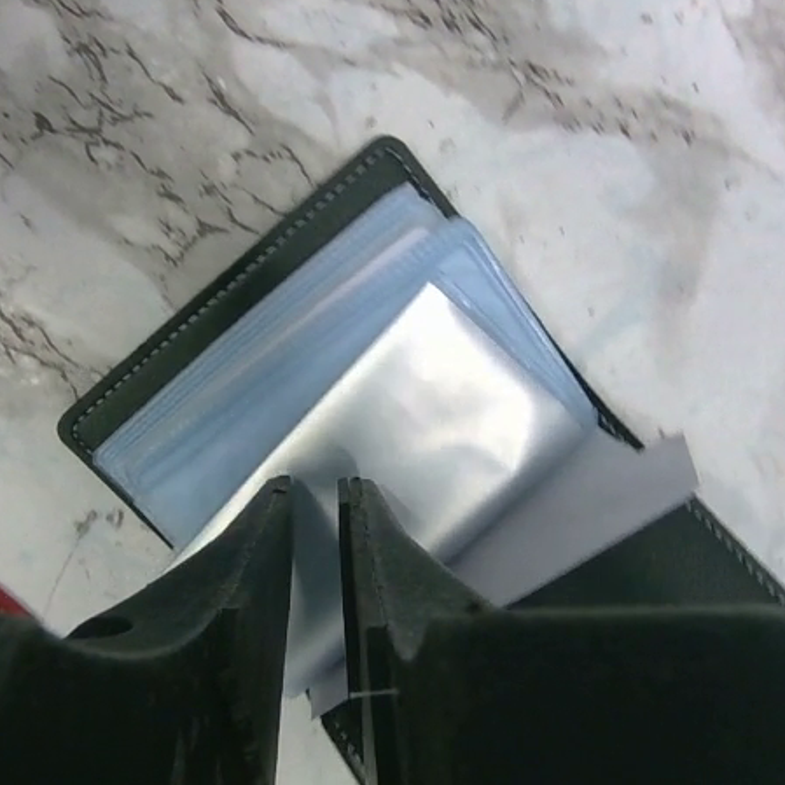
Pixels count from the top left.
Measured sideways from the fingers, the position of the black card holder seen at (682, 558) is 9 cm to the right.
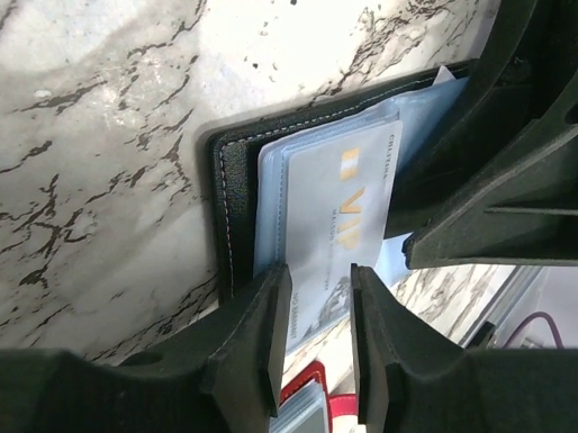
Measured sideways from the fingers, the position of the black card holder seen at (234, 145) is 2 cm to the left.
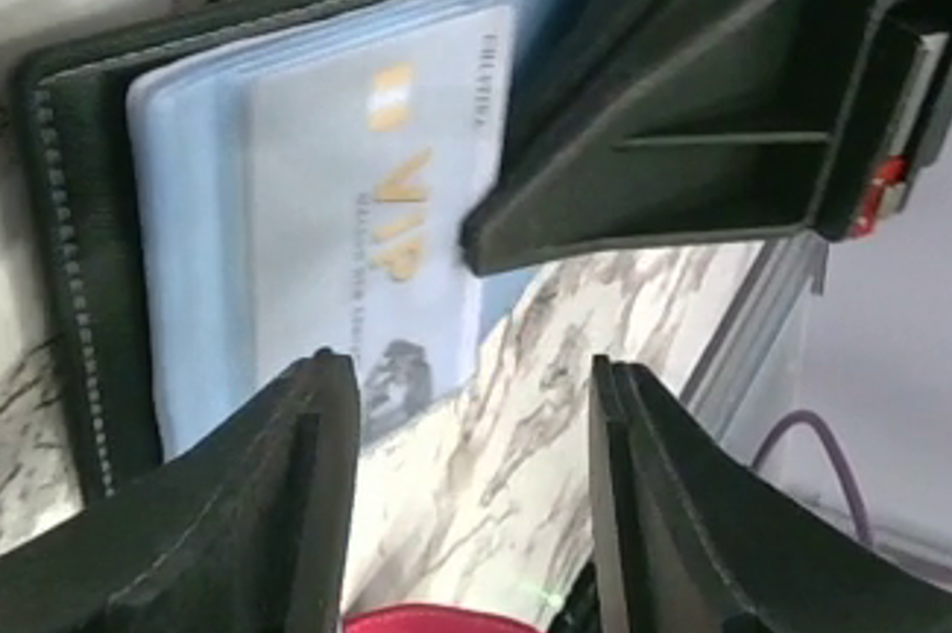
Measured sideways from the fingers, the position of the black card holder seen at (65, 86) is 5 cm to the left.
